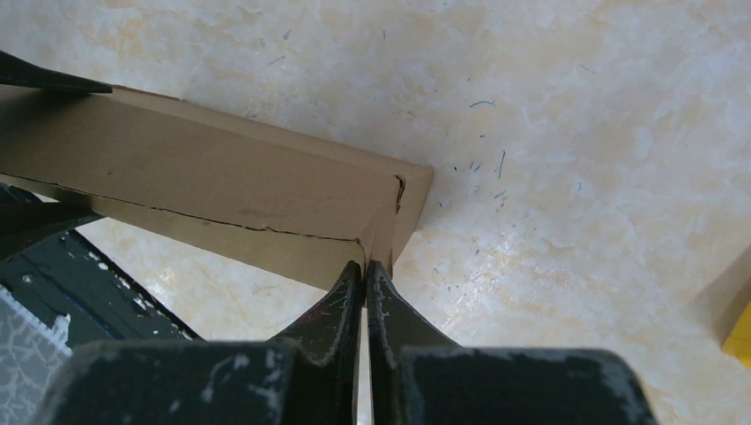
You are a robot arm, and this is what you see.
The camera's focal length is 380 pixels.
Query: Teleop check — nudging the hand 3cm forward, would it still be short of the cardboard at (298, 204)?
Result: No
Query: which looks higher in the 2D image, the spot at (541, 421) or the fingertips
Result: The fingertips
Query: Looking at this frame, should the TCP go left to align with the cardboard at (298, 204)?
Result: Yes
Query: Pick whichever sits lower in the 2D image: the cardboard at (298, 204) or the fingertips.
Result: The fingertips
